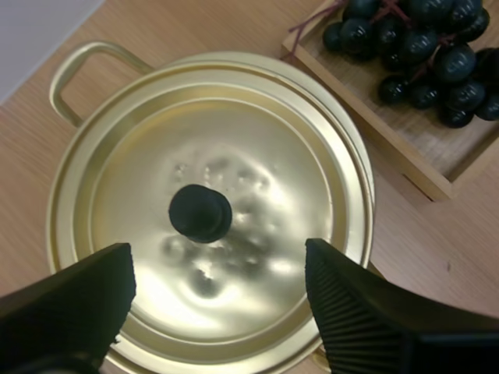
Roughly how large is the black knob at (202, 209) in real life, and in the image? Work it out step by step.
Physical size ≈ 2.4 cm
Edge pixels: (190, 239), (210, 190)
Size in the image = √((210 − 190)² + (239 − 190)²) = 53 px
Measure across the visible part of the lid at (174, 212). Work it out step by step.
Physical size ≈ 17.3 cm
Edge pixels: (47, 212), (372, 212)
Size in the image = 372 − 47 = 325 px
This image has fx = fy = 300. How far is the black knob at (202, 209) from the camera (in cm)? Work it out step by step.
Depth = focal length × physical size ÷ size in the image = 300 × 2.4 ÷ 53 = 13.6 cm
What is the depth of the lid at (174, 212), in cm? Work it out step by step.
Depth = focal length × physical size ÷ size in the image = 300 × 17.3 ÷ 325 = 16.0 cm
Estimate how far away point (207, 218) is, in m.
0.134
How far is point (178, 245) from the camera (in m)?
0.158
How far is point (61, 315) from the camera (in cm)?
7.4
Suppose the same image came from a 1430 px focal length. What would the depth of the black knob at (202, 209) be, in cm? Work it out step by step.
Depth = focal length × physical size ÷ size in the image = 1430 × 2.4 ÷ 53 = 64.8 cm
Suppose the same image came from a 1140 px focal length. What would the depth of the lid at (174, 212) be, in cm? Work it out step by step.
Depth = focal length × physical size ÷ size in the image = 1140 × 17.3 ÷ 325 = 60.7 cm
